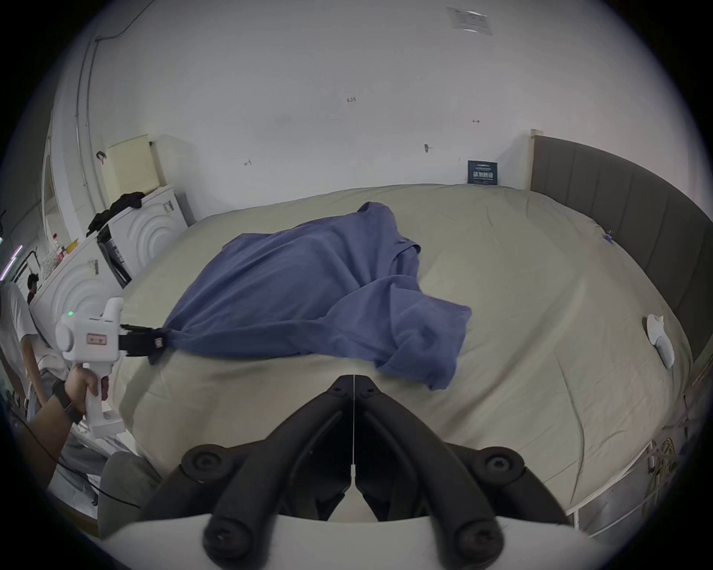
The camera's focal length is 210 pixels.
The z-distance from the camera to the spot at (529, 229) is four hundred forty millimetres.
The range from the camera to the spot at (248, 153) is nine hundred fifty millimetres.
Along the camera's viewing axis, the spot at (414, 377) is two hundred fifteen millimetres out.
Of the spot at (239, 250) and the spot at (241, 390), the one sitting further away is the spot at (239, 250).
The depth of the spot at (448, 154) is eight hundred sixty-eight millimetres.
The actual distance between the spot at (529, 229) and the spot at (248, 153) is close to one thousand three hundred forty-six millimetres.
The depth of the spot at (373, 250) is four hundred three millimetres.
